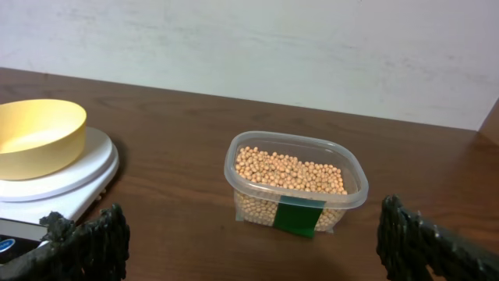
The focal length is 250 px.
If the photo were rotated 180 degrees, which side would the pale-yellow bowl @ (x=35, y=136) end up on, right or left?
right
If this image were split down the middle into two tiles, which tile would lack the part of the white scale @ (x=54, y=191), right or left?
right
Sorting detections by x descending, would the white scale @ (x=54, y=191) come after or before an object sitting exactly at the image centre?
after
